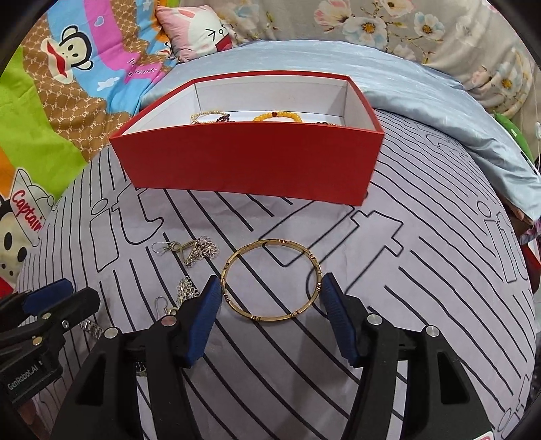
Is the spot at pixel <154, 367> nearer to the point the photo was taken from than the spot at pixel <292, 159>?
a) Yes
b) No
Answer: a
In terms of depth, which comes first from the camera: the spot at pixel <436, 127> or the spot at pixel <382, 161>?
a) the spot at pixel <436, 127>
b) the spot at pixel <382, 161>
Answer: b
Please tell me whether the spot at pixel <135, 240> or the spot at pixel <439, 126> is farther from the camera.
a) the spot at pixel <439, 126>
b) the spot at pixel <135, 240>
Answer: a
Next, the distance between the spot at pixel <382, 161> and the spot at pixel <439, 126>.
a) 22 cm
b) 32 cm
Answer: a
